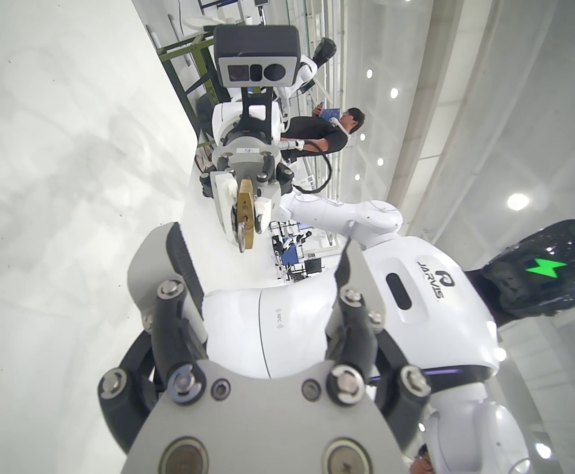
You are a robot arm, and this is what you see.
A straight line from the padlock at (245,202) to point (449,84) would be 408.2 cm long.
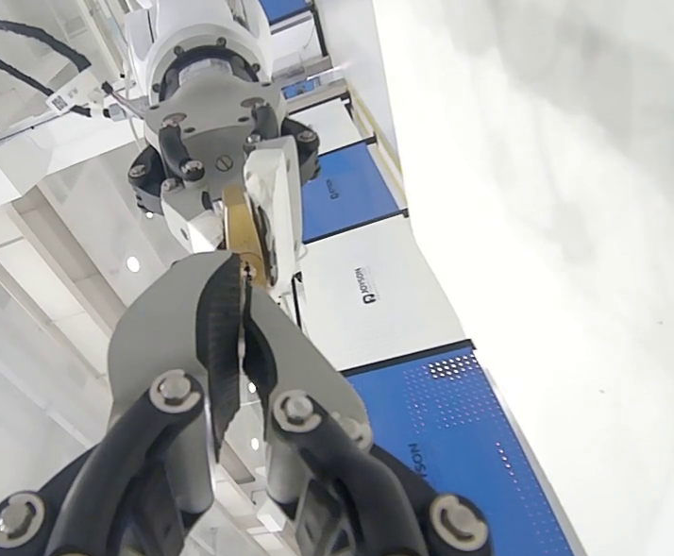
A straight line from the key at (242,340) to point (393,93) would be 64.3 cm long.
